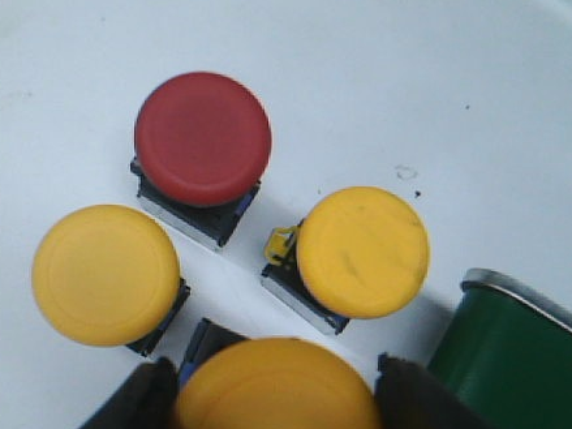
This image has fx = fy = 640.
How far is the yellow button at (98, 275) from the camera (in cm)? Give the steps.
Real size ≈ 3.8 cm
Endpoints: (33, 275), (179, 275)
Size in pixels = 179 - 33 = 146 px
Distance = focal length · real size / size in pixels = 640 · 3.8 / 146 = 16.7 cm
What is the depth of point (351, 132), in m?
0.27
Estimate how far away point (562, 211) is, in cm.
27.4
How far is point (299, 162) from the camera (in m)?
0.26
